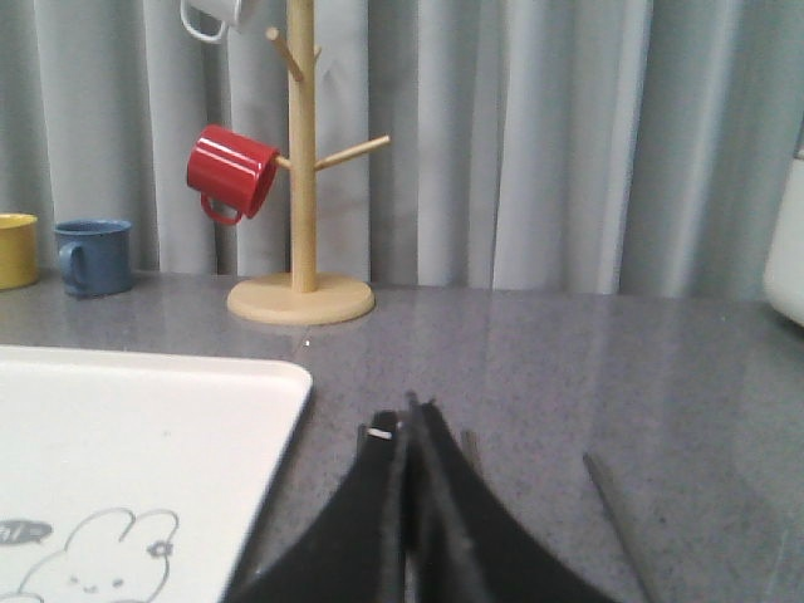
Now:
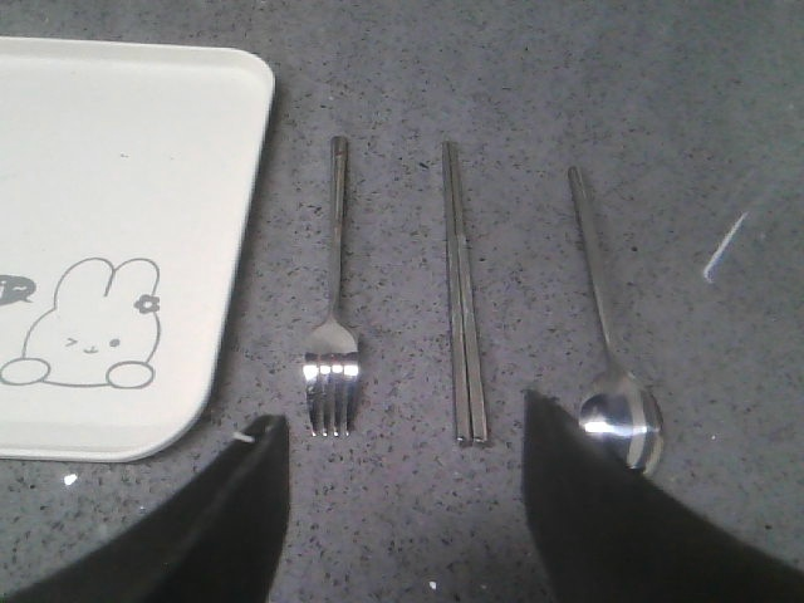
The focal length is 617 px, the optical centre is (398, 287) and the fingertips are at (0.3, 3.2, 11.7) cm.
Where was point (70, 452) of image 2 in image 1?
out of view
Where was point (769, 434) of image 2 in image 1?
out of view
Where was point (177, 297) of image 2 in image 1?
[192, 544]
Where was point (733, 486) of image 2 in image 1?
out of view
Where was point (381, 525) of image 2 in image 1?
out of view
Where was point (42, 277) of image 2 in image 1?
[61, 523]
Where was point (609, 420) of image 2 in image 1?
out of view
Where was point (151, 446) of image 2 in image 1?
out of view
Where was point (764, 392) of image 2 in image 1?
out of view
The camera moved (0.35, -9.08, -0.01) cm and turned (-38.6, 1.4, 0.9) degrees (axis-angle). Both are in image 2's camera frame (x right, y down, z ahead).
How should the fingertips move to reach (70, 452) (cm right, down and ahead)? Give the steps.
Same point in image 1: out of view, so can't triangulate
Estimated depth ≈ 25.0 cm
Right of the camera ≈ -13.1 cm
Down from the camera ≈ 6.6 cm
From the fingertips = (right, down, depth) − fingertips = (-13.1, 6.6, 25.0) − (0.3, 3.2, 11.7) = (-13.4, 3.4, 13.3) cm
Between the fingers? no
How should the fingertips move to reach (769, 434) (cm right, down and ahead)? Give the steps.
Same point in image 1: out of view, so can't triangulate
Estimated depth ≈ 27.6 cm
Right of the camera ≈ 16.4 cm
Down from the camera ≈ 6.5 cm
From the fingertips = (right, down, depth) − fingertips = (16.4, 6.5, 27.6) − (0.3, 3.2, 11.7) = (16.1, 3.3, 15.9) cm
Between the fingers? no
